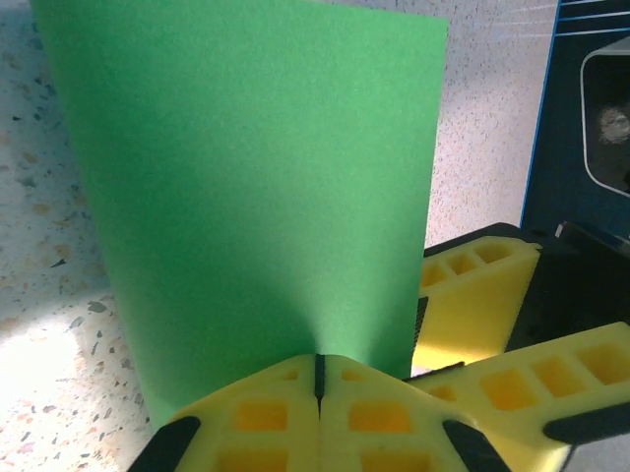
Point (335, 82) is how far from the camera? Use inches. approximately 3.0 inches
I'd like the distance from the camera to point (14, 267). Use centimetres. approximately 8.6 centimetres
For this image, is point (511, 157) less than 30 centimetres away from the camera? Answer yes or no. no
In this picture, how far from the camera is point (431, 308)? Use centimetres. approximately 12.0 centimetres
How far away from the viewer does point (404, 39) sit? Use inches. approximately 3.1 inches
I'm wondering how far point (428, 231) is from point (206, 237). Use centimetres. approximately 23.2 centimetres
